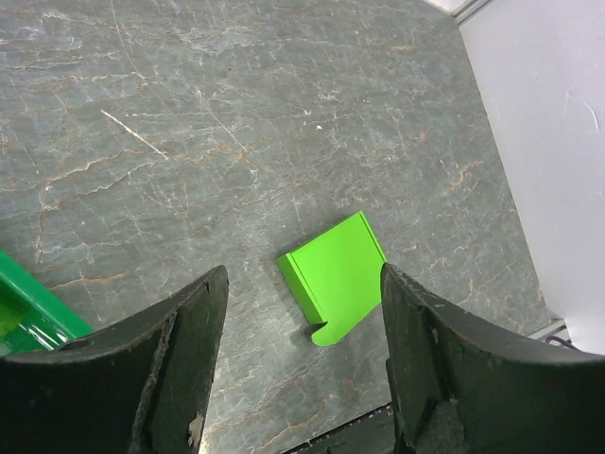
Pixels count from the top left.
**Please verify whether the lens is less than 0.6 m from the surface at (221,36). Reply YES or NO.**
YES

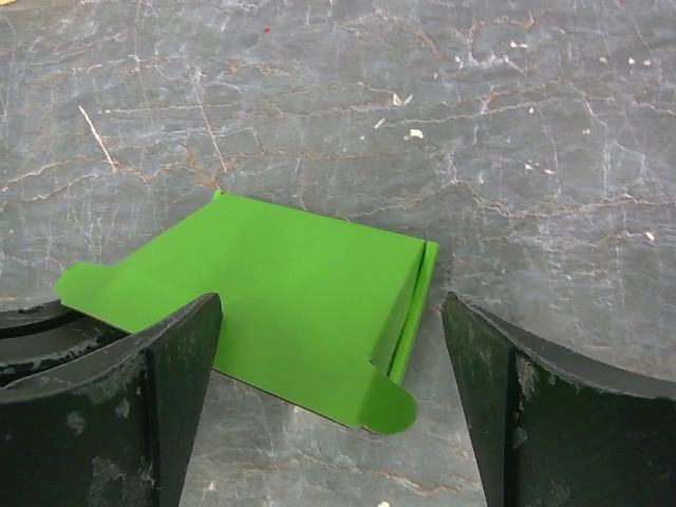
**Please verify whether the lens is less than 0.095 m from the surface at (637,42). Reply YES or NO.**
NO

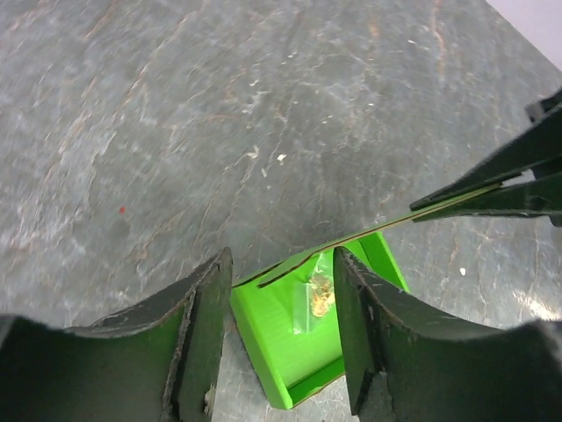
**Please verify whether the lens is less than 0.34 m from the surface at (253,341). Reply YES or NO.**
YES

